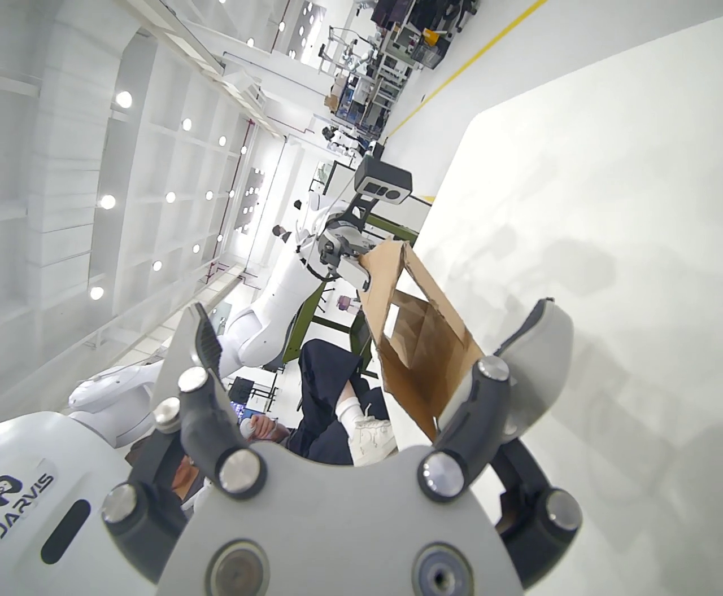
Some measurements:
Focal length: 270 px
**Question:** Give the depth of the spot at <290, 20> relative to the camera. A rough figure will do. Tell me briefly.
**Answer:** Approximately 18 feet.

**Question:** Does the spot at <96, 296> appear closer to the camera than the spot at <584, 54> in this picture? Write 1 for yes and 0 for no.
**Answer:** 0

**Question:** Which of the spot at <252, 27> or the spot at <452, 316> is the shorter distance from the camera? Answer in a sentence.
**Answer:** The spot at <452, 316> is nearer the lens.

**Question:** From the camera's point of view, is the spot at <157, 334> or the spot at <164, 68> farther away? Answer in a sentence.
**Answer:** That would be the spot at <157, 334>.

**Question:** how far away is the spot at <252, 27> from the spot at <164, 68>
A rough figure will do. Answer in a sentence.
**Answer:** They're about 7 feet apart.

